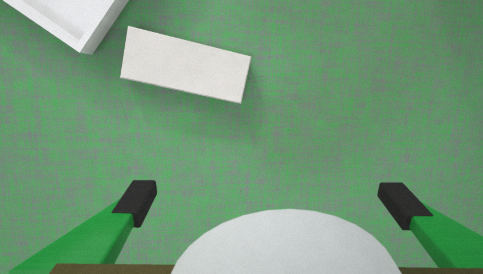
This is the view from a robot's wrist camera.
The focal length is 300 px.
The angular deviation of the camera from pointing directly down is 15°.
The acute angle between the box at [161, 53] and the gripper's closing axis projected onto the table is 12°.
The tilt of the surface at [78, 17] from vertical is 90°.
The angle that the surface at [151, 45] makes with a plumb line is 90°.
